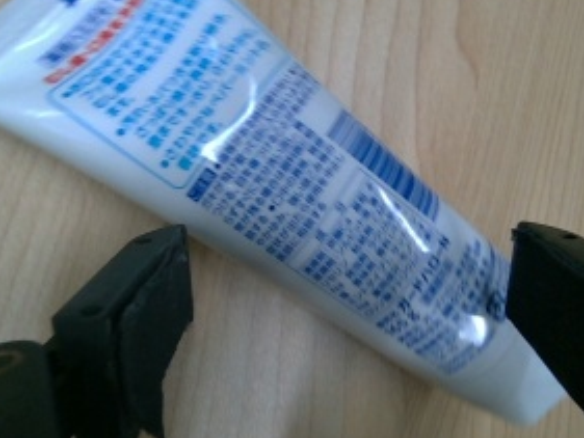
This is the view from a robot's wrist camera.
Question: Find the distance between the spot at x=456, y=272 and the spot at x=410, y=287. [m]
Answer: 0.013 m

Question: how far the spot at x=73, y=179 from the tube at x=289, y=165
[m]
Answer: 0.050 m

Question: Work out how far the spot at x=73, y=179 is from the camera's viewpoint. [m]
Answer: 0.106 m

Question: Checking: how far is the spot at x=169, y=100 from the spot at x=32, y=335, in m?
Answer: 0.061 m

